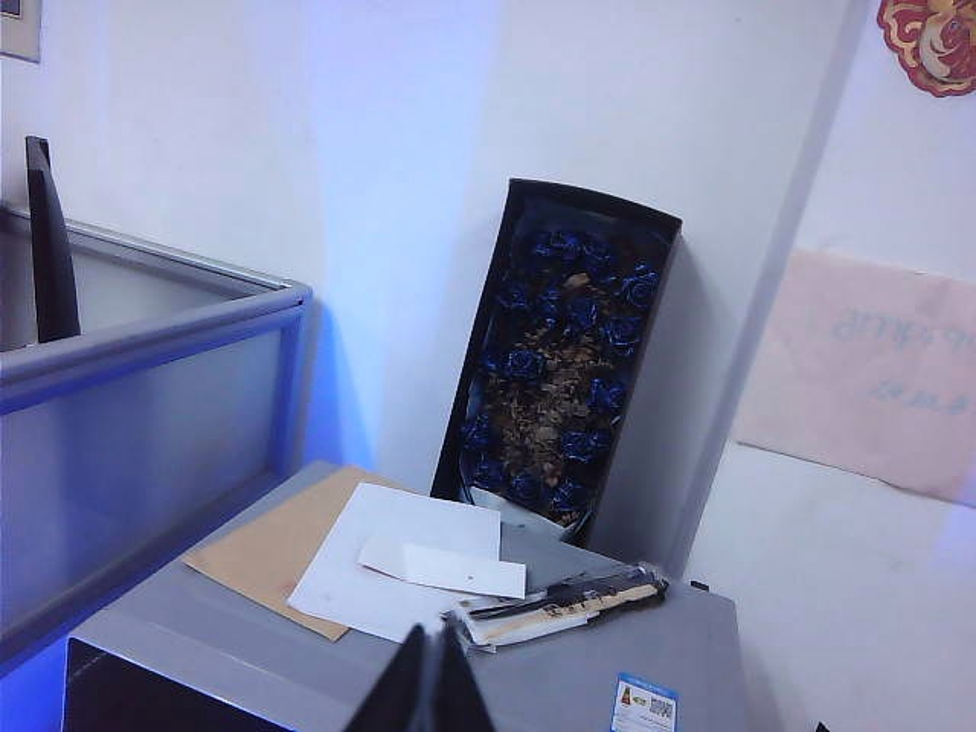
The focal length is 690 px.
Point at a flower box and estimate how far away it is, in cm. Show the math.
Pixel: (577, 273)
Edge pixels: (471, 334), (632, 380)
Span in the image = √((632 - 471)² + (380 - 334)²) = 167 px
Physical span ≈ 20.6 cm
Distance from the camera = focal length × physical span / span in the image = 690 × 20.6 / 167 = 85.1 cm
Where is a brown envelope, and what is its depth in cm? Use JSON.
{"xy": [263, 557], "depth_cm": 55.7}
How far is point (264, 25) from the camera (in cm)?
96.5
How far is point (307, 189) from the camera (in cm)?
100.3
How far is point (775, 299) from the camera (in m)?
0.701
